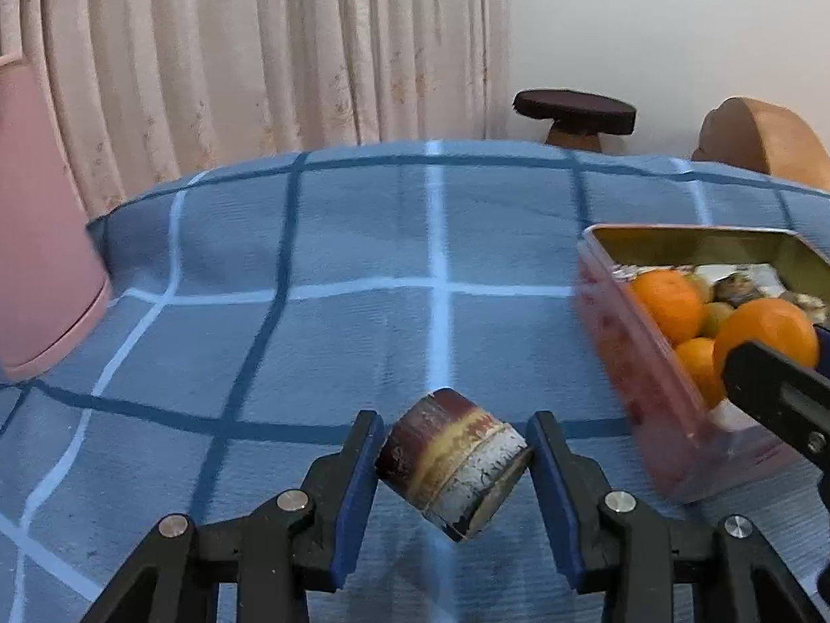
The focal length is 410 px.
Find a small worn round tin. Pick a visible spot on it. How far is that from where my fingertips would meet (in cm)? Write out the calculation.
Where the fingertips would meet: pixel (451, 423), depth ≈ 13.1 cm
Small worn round tin: pixel (453, 461), depth ≈ 9.4 cm
Forward = object depth - fingertip depth = 9.4 - 13.1 = -3.7 cm
Right of the fingertips ≈ 0.1 cm
Down from the fingertips ≈ 0.0 cm
Distance = √(forward² + right² + down²) = √((-3.7)² + 0.1² + 0.0²) = 3.7 cm
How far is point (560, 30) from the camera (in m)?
1.919
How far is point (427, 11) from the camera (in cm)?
143.5
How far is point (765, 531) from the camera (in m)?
0.119
